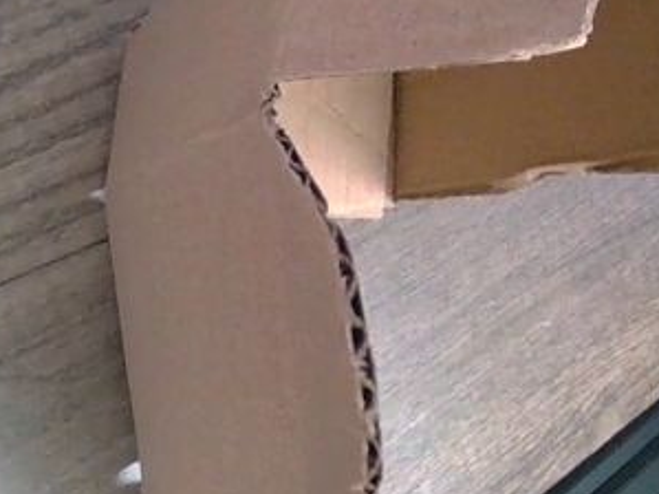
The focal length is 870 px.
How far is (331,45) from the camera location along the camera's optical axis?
96 mm

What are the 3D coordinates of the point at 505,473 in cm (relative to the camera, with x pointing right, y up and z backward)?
(7.4, -9.5, -35.8)

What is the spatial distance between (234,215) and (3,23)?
0.547ft

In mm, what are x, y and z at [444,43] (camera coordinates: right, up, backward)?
(11, 20, -84)

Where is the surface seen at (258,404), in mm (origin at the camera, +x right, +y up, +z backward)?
(-9, -21, -113)

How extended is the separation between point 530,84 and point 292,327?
0.436ft

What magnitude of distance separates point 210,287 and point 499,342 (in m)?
0.239

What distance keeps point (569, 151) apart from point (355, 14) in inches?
4.72

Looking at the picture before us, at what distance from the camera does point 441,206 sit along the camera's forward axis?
1.105 ft

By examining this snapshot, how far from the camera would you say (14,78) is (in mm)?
253

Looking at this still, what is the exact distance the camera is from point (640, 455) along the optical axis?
0.402 m

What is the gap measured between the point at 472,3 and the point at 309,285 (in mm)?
33

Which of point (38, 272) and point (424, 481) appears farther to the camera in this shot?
point (424, 481)

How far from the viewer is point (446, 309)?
339 millimetres

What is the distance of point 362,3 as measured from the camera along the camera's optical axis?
3.68 inches

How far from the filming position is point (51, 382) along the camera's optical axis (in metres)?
0.260

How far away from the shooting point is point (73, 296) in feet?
0.862

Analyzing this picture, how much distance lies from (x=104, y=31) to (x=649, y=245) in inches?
10.46

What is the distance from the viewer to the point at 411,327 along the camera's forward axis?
1.083 feet
